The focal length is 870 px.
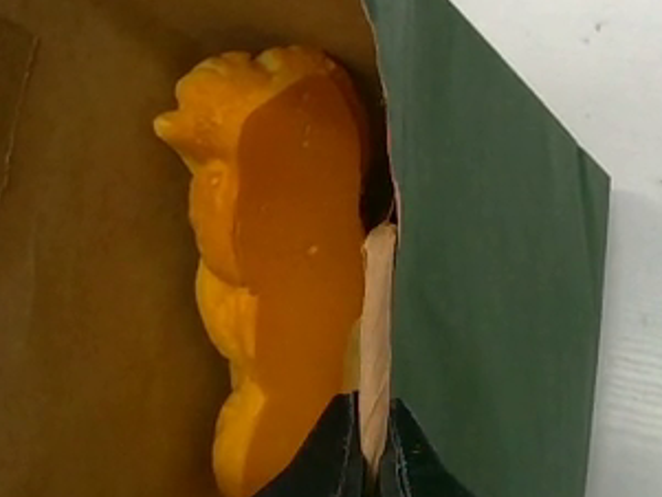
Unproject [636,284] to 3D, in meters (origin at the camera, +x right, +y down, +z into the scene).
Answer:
(0.135, 0.016, 0.375)

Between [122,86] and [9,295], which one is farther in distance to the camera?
[122,86]

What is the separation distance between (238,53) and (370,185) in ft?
0.197

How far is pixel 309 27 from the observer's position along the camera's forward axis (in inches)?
9.80

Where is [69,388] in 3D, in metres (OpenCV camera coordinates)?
(-0.072, 0.039, 0.243)

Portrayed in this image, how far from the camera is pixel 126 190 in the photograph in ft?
0.858

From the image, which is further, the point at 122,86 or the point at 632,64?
the point at 632,64

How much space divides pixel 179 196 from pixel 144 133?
0.023 meters

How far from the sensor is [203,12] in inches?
9.69

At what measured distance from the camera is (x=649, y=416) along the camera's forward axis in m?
0.362

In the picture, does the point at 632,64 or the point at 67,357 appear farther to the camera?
the point at 632,64

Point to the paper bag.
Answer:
(504, 262)

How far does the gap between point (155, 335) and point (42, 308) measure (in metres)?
0.039

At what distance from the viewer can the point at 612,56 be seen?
0.402 m

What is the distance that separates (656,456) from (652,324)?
5.7cm

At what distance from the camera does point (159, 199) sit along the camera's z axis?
0.886ft

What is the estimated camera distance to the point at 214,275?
26.6 centimetres

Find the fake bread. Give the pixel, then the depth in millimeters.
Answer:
[284, 251], 271 millimeters

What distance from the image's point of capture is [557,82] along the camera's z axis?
0.409m
